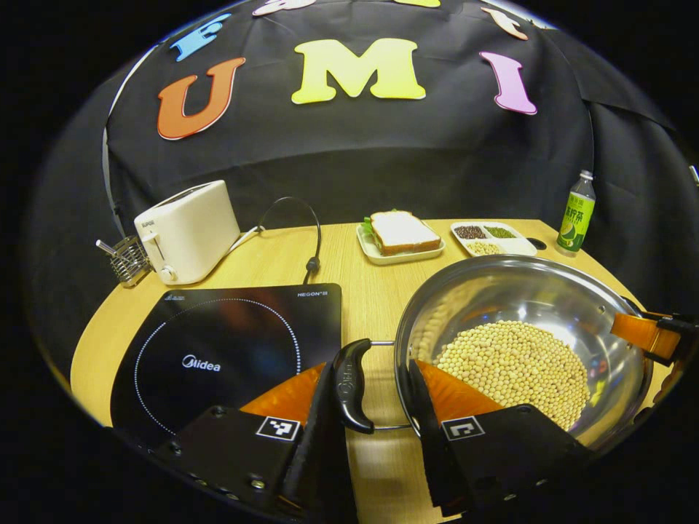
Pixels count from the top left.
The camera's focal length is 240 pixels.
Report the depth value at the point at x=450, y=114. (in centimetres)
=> About 44.8 centimetres
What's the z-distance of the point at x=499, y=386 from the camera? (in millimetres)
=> About 134 millimetres
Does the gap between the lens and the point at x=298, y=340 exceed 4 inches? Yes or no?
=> Yes
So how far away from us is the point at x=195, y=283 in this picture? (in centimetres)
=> About 36.0 centimetres
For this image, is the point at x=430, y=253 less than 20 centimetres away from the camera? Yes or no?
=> No
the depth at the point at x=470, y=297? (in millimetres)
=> About 200 millimetres
